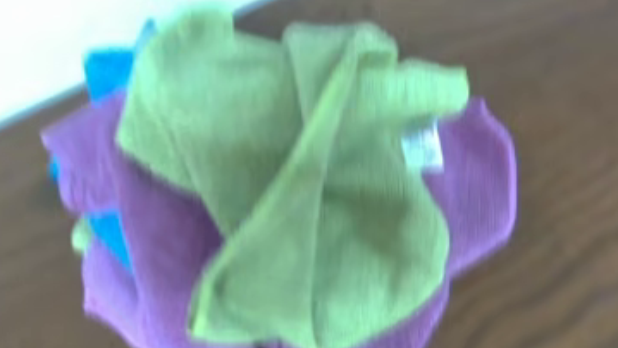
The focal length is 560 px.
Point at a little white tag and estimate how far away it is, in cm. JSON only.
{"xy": [422, 149], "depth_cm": 29.8}
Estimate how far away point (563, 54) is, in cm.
39.6
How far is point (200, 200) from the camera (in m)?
0.278
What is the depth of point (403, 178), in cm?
29.2
